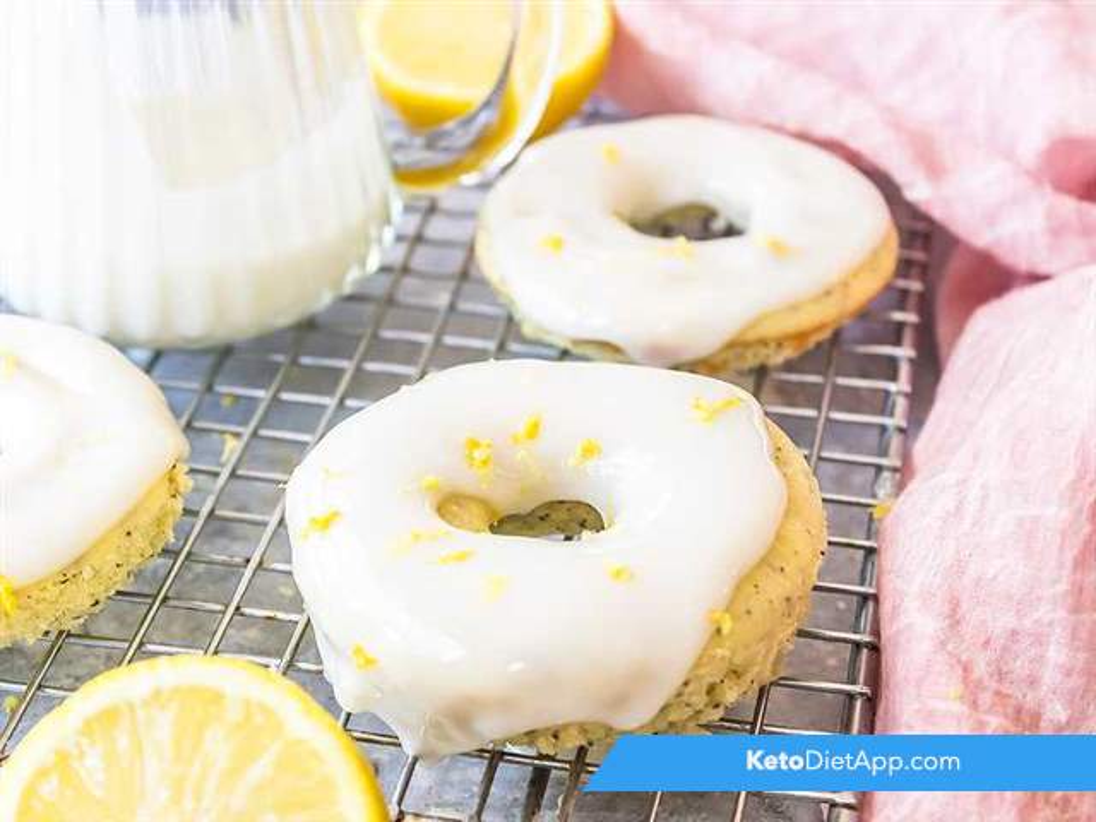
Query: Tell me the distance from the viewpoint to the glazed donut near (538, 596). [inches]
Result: 14.9
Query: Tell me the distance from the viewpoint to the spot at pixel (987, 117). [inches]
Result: 18.8
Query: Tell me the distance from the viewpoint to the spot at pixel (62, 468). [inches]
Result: 15.9
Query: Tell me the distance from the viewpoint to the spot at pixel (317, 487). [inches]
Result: 15.8
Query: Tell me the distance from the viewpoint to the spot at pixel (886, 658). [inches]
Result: 15.8
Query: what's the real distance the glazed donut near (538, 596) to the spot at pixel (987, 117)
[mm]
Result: 149
